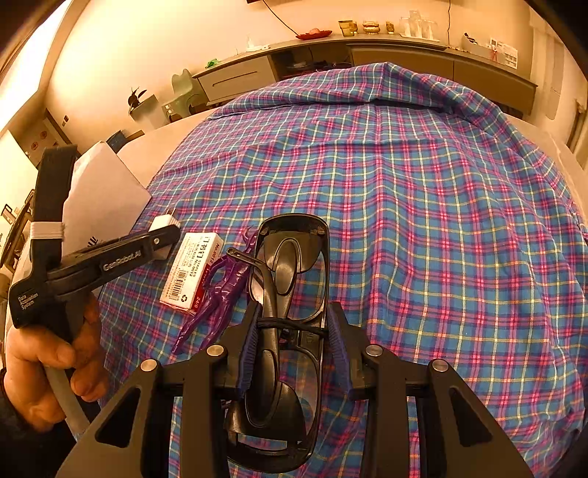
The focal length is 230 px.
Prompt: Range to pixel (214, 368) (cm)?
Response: 6.4 centimeters.

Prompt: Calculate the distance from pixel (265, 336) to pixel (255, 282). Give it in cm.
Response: 3.8 centimeters.

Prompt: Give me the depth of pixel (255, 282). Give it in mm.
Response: 132 millimeters.

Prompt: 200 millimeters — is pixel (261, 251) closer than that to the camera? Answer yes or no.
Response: Yes.

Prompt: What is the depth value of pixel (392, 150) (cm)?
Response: 20.9 centimeters.

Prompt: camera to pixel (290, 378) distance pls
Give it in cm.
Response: 10.0 centimeters.

